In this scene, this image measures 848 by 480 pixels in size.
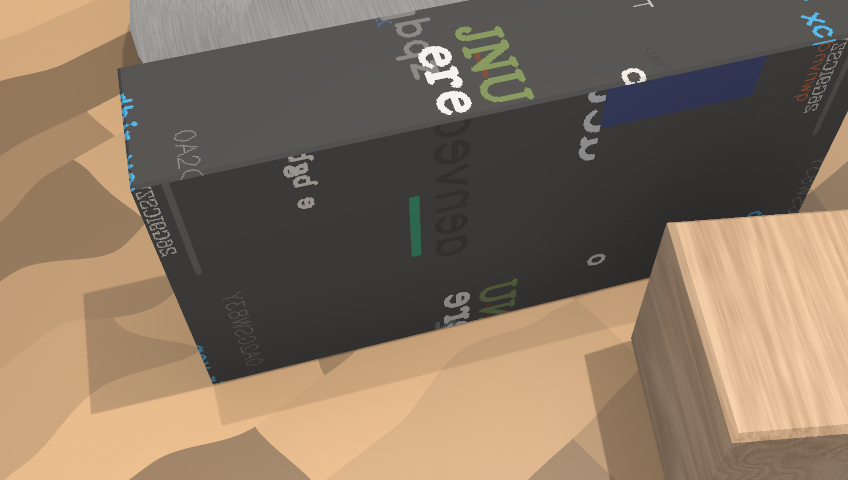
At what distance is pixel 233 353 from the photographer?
25.1 cm

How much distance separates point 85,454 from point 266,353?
0.055 meters

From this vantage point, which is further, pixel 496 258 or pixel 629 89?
pixel 496 258

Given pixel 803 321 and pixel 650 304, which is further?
pixel 650 304

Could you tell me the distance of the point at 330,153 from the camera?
0.200 m

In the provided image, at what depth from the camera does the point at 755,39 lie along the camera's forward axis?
0.215 metres

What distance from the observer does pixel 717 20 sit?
21.9 cm

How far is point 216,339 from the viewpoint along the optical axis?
244 mm

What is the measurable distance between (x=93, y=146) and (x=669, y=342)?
20.2cm

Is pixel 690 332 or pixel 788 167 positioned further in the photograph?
pixel 788 167

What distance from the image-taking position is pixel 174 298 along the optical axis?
0.279 m

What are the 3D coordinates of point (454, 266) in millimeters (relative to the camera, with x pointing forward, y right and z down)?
(247, 8, 7)

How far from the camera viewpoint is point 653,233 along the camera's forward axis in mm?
261

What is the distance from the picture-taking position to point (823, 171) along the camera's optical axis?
0.998 ft

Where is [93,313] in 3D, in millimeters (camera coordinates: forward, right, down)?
(277, -98, 22)

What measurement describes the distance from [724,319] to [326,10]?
20.6cm
